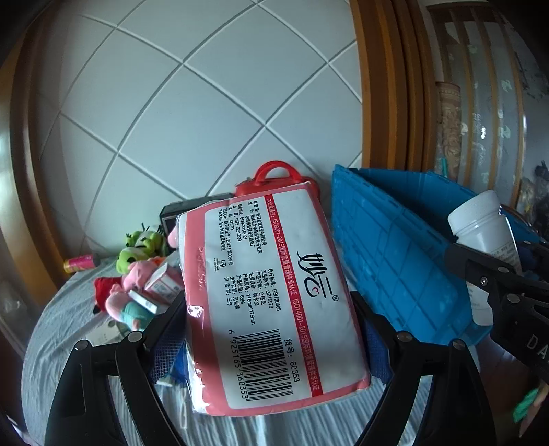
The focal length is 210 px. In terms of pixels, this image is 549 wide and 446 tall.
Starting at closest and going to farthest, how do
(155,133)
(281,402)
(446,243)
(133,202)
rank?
1. (281,402)
2. (446,243)
3. (155,133)
4. (133,202)

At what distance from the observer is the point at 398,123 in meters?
0.718

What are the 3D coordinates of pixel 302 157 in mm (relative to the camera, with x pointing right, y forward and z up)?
(137, 854, 330)

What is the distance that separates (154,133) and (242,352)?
0.834 metres

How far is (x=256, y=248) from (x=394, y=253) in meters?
0.294

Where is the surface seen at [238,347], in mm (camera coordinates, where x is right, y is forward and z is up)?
(-13, 78, -47)

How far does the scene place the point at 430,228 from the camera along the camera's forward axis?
0.234 meters

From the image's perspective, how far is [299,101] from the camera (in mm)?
737

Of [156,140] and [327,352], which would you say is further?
[156,140]

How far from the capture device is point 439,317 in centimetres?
18.7

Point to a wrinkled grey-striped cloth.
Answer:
[62, 329]

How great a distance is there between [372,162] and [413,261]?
2.371ft

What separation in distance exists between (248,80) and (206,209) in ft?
2.592

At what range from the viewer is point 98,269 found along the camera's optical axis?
0.680m

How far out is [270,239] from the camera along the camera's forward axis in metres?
0.101

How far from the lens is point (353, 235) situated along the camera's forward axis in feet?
1.598

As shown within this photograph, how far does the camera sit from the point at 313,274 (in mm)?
92

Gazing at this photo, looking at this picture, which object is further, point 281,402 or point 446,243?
point 446,243
